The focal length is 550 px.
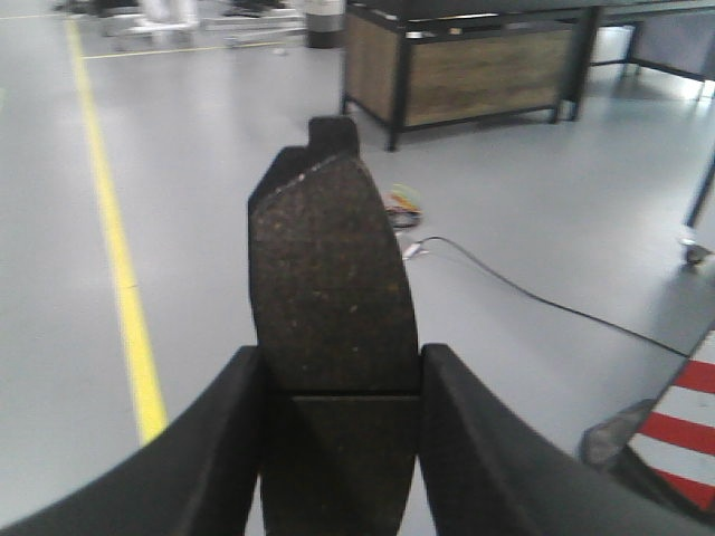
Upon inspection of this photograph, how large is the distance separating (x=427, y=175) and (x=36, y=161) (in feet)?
6.013

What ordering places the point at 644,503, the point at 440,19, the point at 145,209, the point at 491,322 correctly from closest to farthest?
the point at 644,503 < the point at 491,322 < the point at 145,209 < the point at 440,19

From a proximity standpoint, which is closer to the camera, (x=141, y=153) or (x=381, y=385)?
(x=381, y=385)

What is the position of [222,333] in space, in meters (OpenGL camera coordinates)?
(-0.350, -0.258, -1.595)

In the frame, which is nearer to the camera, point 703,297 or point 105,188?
point 703,297

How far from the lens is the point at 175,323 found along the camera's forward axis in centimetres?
163.2

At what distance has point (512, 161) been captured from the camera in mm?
2702

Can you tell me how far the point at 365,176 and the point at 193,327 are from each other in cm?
158.4

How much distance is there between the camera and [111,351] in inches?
60.26

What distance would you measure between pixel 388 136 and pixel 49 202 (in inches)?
61.85

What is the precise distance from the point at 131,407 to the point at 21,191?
1.440m

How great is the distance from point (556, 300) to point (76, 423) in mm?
1406

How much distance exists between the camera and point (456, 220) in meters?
2.199

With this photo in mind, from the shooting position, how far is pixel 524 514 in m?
0.064

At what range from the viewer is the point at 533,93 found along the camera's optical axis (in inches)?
117.09

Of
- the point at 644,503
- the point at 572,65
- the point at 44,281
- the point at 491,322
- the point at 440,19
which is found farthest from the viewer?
the point at 572,65

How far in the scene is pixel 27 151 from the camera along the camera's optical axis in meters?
2.715

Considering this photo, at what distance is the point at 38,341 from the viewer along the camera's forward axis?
1.564 metres

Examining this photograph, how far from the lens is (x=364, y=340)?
0.377 ft

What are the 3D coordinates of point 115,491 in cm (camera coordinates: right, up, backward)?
(-2.8, -3.0, -6.8)

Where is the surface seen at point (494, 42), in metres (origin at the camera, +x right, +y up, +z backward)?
(0.730, 0.980, -2.692)

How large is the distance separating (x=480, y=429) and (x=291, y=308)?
4.7 centimetres

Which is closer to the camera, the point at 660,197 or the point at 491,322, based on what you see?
the point at 491,322
